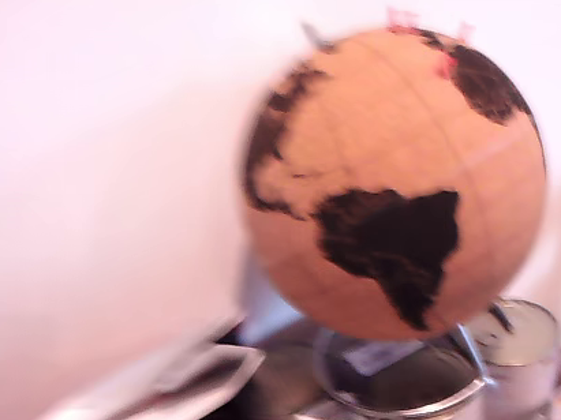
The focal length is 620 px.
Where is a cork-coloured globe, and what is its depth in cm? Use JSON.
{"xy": [395, 182], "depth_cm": 36.0}
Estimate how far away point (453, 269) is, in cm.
38.5
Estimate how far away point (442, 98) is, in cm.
36.1
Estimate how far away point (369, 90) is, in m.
0.36
